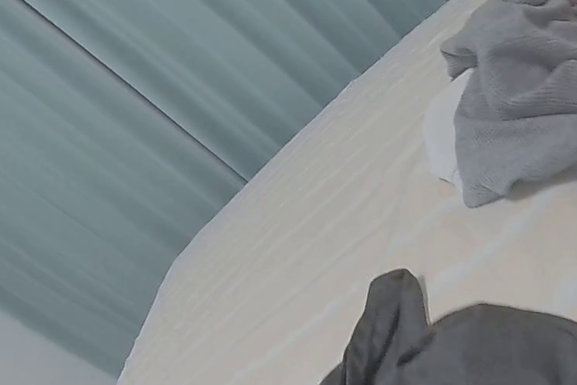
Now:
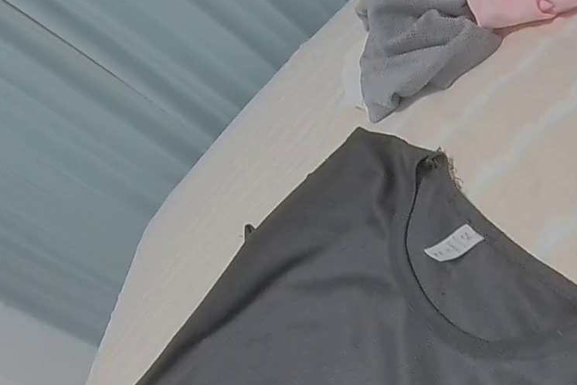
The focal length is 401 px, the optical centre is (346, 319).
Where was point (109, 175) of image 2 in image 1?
[138, 205]
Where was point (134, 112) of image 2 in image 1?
[168, 141]
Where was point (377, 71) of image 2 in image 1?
[483, 137]
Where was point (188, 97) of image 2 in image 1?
[226, 130]
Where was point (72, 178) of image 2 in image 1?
[100, 205]
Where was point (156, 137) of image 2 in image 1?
[189, 170]
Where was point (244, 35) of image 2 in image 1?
[289, 68]
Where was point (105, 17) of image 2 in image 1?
[143, 39]
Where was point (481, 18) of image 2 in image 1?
out of view
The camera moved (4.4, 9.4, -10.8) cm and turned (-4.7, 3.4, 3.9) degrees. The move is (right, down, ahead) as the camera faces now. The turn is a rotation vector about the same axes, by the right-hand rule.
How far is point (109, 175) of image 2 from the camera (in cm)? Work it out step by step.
In image 1: (138, 205)
Lens distortion: too large to triangulate
Depth by eye ~ 159.4 cm
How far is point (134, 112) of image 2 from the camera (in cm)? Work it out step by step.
In image 1: (168, 141)
Lens distortion: too large to triangulate
Depth by eye ~ 140.2 cm
